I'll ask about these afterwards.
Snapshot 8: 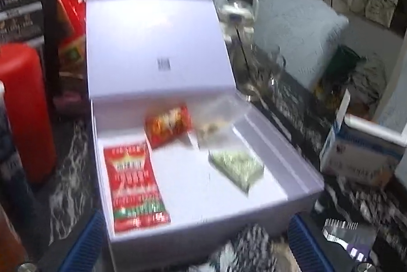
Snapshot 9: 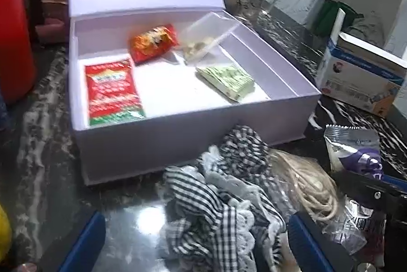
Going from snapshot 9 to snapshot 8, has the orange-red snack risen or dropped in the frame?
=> dropped
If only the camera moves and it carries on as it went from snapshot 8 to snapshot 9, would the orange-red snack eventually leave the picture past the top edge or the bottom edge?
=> the top edge
